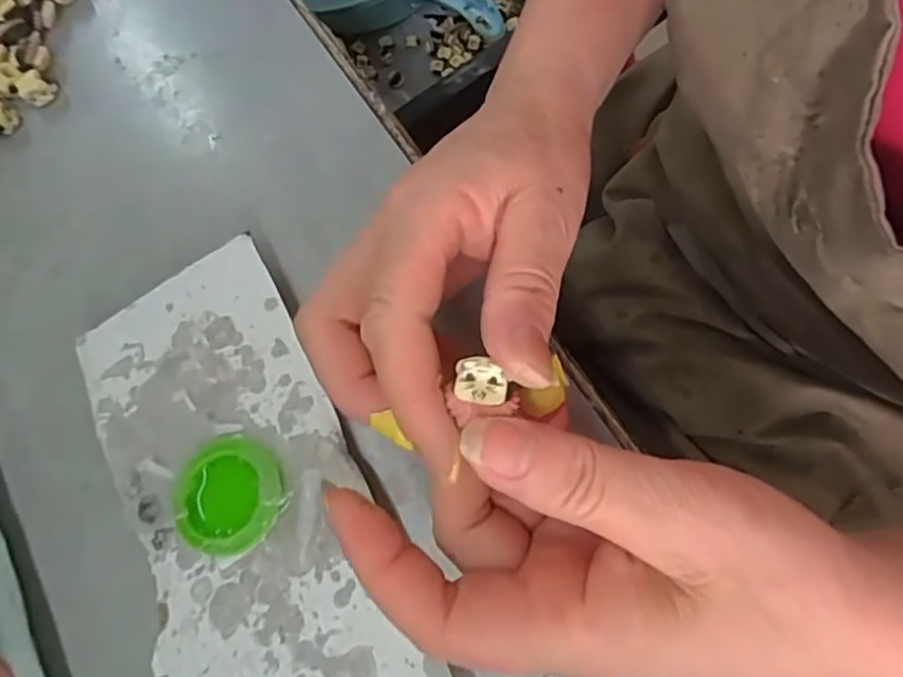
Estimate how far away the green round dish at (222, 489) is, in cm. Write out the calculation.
Edges: (229, 435), (229, 558)
Physical span ~ 4.4 cm
Span in pixels = 558 - 435 = 123 px
Focal length ~ 620 px
Distance from the camera = focal length * physical span / span in pixels = 620 * 4.4 / 123 = 22.2 cm
